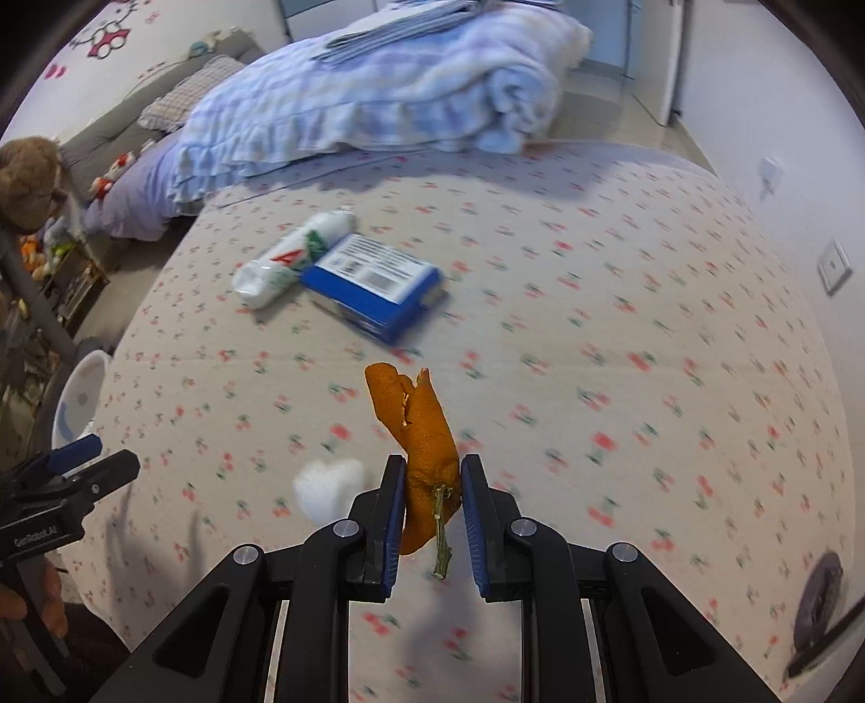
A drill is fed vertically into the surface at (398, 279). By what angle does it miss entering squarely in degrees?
2°
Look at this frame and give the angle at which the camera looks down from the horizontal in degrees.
58°
